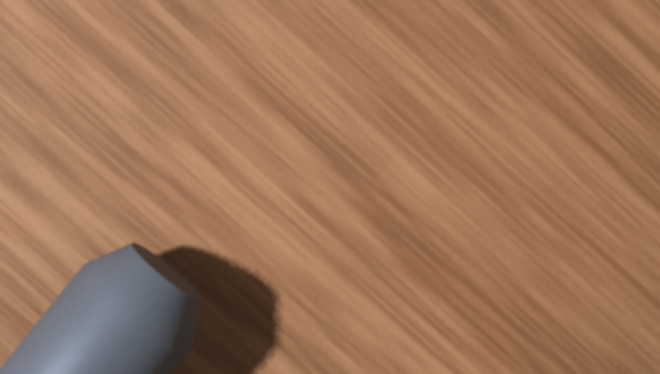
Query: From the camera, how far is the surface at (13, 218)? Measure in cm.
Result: 16.3
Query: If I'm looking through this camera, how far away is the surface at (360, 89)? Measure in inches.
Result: 6.6
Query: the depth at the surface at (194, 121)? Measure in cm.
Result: 16.6
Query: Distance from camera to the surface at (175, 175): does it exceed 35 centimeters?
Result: No
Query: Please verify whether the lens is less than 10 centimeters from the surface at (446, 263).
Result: No
